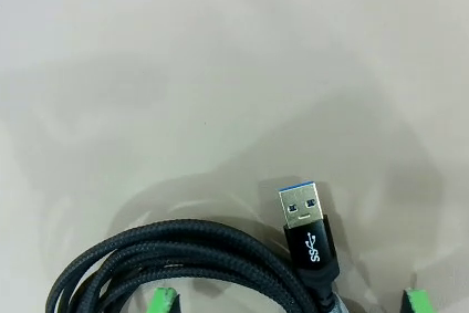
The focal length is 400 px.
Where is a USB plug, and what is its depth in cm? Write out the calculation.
Pixel: (303, 210)
Edge pixels: (290, 251), (332, 240)
Apparent span = √((332 − 290)² + (251 − 240)²) = 43 px
True span ≈ 1.4 cm
Depth = focal length × true span / apparent span = 400 × 1.4 / 43 = 13.0 cm
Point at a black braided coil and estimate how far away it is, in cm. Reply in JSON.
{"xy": [199, 258], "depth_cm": 13.4}
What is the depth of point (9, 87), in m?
0.139
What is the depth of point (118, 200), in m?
0.149
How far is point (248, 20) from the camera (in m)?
0.119
